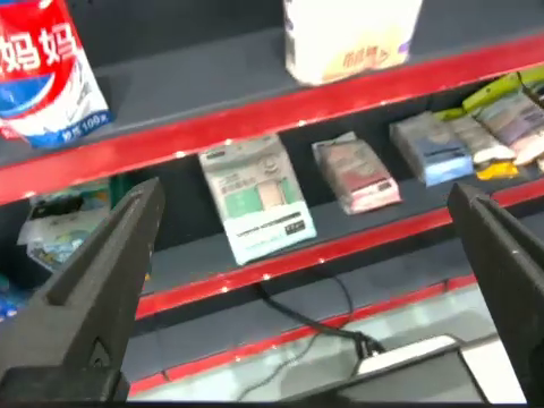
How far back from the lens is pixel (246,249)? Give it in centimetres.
71 centimetres

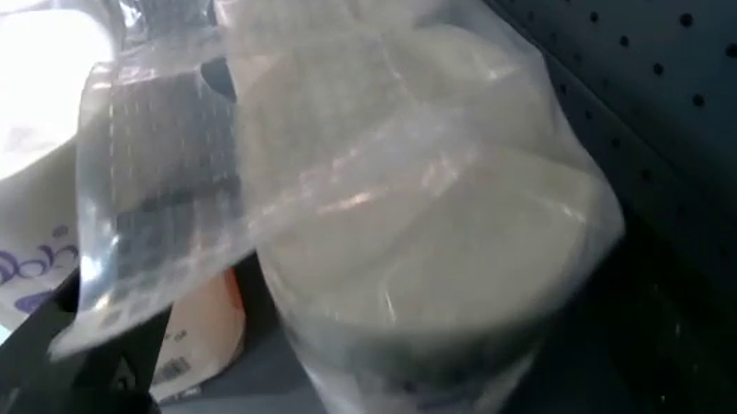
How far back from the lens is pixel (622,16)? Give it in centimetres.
25 centimetres

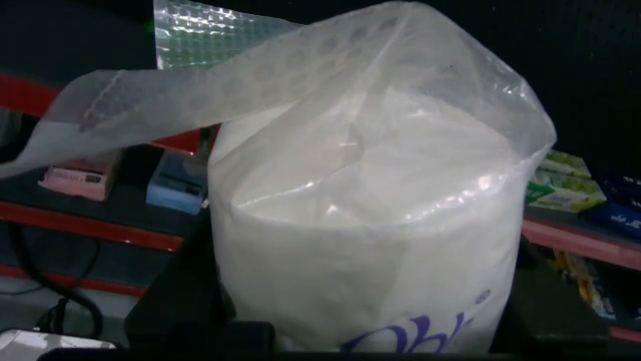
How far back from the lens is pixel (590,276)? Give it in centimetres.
98 centimetres

